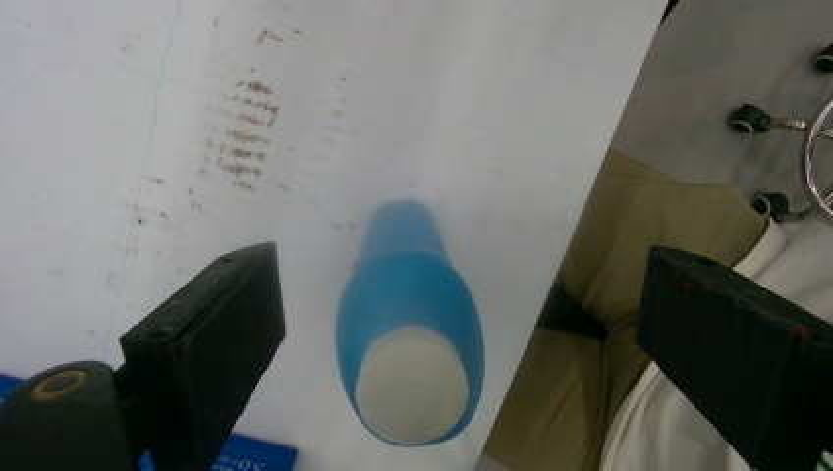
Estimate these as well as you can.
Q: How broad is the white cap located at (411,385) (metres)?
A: 0.031 metres
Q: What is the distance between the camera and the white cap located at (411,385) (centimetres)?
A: 11.7 centimetres
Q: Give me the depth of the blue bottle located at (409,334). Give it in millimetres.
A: 123 millimetres
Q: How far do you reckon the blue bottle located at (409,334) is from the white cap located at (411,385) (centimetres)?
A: 1.4 centimetres
